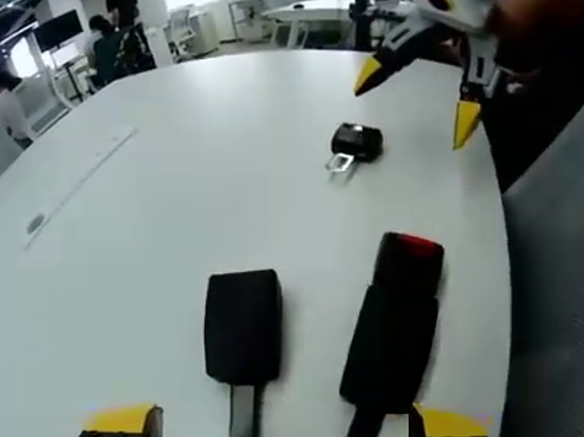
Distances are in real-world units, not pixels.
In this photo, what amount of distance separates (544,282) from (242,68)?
2.172ft

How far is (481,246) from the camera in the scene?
23.9cm

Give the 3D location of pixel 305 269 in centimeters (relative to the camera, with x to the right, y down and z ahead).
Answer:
(1.1, 4.1, 24.4)

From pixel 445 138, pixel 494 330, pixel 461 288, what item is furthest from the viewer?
pixel 445 138

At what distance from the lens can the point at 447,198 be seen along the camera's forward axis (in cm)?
28.2

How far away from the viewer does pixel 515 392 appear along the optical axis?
157mm

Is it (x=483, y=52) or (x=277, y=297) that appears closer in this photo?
(x=277, y=297)

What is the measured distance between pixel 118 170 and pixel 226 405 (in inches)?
14.57

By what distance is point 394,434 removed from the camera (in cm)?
14.9

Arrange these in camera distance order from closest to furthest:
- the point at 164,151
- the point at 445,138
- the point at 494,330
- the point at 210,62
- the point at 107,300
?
the point at 494,330 < the point at 107,300 < the point at 445,138 < the point at 164,151 < the point at 210,62

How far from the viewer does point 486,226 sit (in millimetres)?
254

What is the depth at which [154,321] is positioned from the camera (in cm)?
22.3

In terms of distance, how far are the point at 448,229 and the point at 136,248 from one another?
0.996 ft

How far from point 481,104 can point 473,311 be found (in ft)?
0.623

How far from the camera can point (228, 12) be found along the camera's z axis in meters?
3.419

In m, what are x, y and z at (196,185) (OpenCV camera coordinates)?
(-0.108, -0.039, 0.338)

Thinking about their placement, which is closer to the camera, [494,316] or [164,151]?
[494,316]

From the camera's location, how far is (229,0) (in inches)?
132.28

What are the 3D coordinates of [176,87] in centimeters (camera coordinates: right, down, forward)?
(-25.4, -30.3, 61.1)

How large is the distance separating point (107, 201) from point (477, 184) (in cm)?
44.6

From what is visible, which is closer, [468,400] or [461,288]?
[468,400]

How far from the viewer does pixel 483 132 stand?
36.9 cm

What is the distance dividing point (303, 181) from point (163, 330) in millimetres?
199
